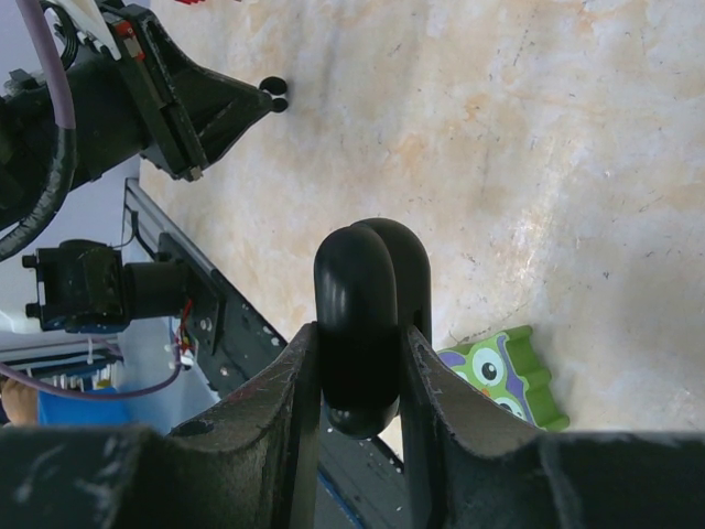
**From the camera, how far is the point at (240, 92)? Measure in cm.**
33.3 centimeters

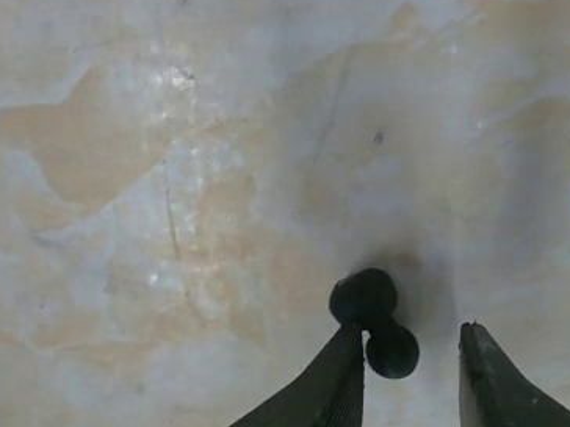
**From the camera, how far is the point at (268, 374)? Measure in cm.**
17.5 centimeters

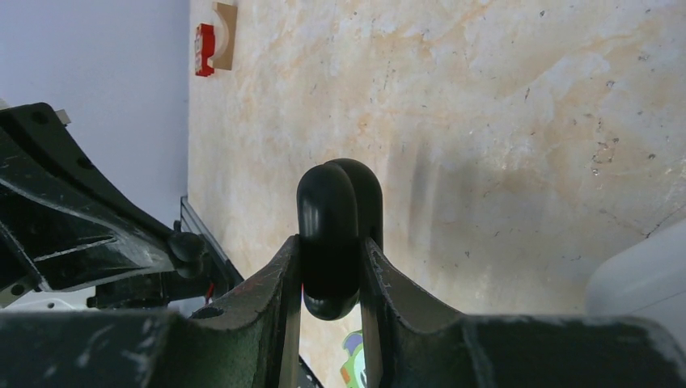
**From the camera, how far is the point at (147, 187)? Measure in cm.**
74.6 centimeters

